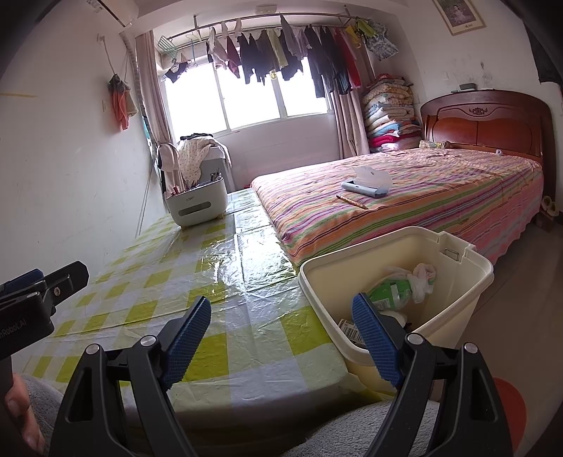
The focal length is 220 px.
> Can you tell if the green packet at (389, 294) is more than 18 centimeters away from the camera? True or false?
True
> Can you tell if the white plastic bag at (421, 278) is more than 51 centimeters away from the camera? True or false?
False
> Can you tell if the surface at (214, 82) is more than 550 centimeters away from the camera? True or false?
False
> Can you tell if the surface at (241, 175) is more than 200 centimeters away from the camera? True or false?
True
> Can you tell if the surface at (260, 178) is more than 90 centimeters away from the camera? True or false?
True
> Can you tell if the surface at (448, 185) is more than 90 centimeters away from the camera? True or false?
False
